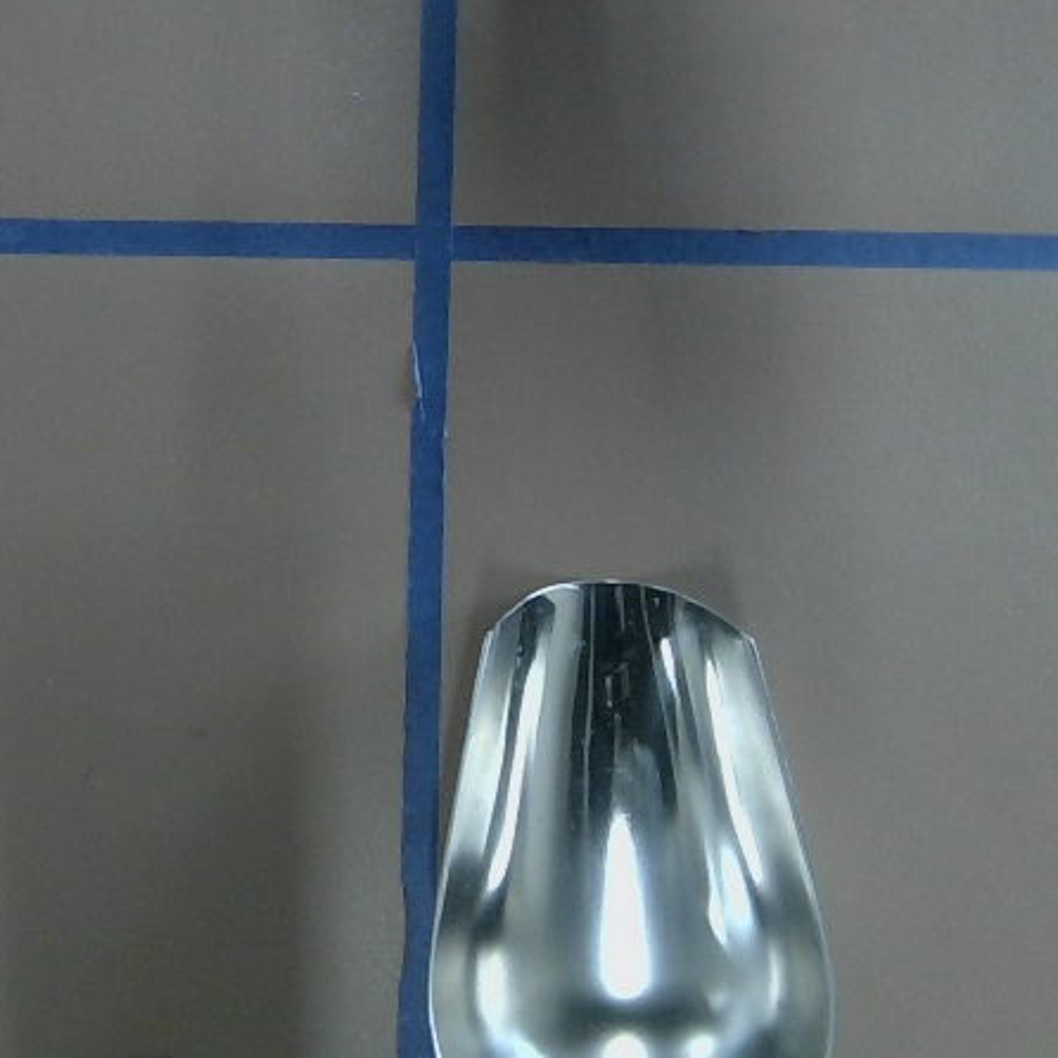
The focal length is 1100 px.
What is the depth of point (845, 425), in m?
0.308
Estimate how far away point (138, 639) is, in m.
0.308
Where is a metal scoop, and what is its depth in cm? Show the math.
Position in the image: (632, 867)
Opposite edges: (449, 819), (795, 819)
Size in pixels = 795 - 449 = 346 px
Real size ≈ 9.2 cm
Distance = focal length * real size / size in pixels = 1100 * 9.2 / 346 = 29.2 cm
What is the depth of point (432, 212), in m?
0.310
